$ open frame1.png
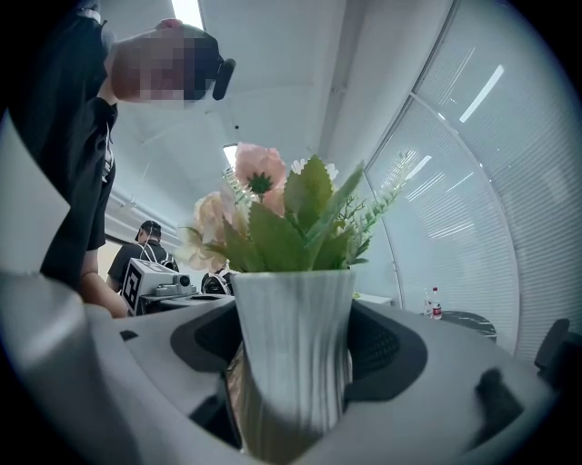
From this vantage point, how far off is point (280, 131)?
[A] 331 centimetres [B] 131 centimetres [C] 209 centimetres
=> C
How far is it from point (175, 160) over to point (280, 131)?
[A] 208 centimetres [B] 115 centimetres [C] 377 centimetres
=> A
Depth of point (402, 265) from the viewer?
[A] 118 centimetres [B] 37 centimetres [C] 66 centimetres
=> A
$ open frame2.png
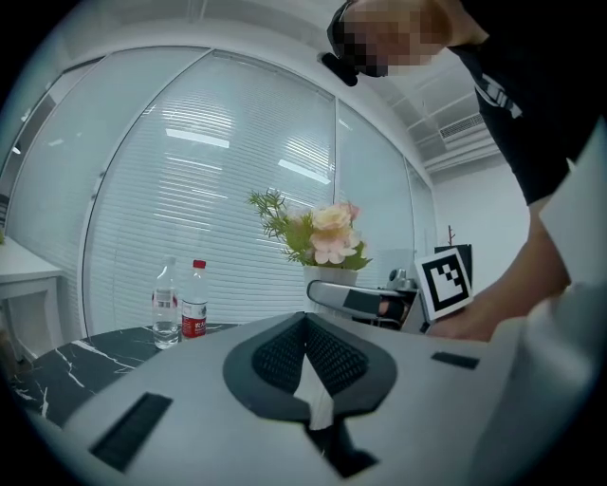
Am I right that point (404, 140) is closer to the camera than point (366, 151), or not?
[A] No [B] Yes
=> A
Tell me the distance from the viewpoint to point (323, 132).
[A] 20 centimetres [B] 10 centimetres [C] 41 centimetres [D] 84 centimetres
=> D
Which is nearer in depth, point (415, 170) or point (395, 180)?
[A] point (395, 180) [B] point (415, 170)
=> A
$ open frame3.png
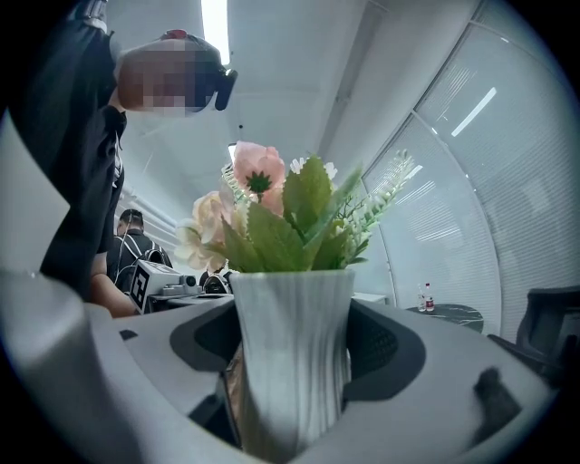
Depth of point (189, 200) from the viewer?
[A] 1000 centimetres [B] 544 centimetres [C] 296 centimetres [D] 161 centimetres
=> C
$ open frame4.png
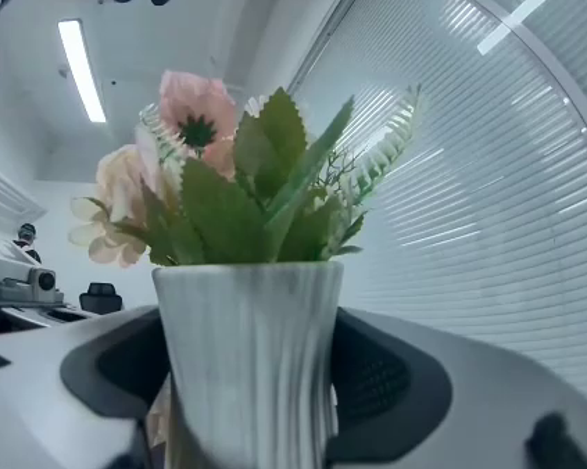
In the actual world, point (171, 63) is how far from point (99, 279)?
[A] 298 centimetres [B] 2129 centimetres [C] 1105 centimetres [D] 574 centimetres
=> A
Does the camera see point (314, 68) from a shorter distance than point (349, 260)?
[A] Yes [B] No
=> B
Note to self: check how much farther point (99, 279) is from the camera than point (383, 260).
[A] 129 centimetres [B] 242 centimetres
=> A
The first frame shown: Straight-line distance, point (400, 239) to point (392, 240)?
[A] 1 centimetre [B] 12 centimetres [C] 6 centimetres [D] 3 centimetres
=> B
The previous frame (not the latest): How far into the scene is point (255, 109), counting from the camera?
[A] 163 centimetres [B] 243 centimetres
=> A
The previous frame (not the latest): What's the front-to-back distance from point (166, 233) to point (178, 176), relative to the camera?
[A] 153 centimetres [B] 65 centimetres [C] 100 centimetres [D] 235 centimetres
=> B
